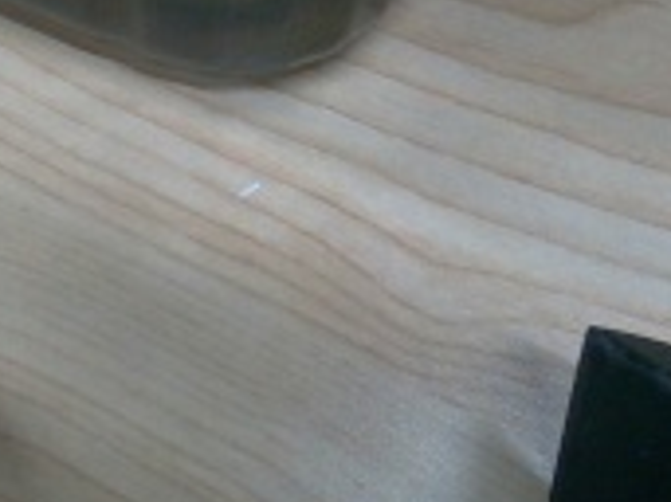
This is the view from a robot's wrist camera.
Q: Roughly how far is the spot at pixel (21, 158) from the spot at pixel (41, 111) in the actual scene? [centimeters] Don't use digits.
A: One centimetre.
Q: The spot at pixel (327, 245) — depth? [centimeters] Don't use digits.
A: Twelve centimetres.
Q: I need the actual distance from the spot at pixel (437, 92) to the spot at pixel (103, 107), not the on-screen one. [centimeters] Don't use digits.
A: Five centimetres.
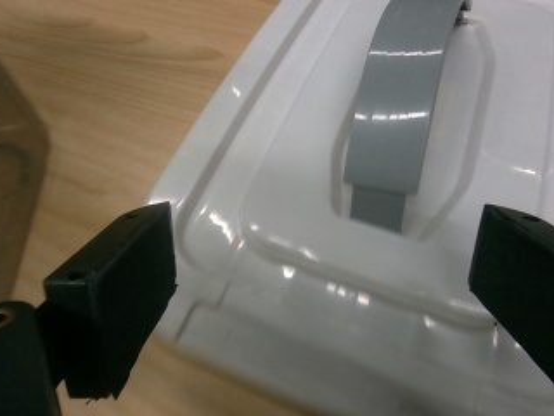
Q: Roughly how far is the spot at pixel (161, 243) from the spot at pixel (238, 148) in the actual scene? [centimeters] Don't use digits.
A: Nine centimetres.
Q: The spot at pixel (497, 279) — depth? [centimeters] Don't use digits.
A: Eight centimetres.
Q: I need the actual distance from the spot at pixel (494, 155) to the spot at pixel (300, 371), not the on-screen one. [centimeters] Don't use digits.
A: Eleven centimetres.
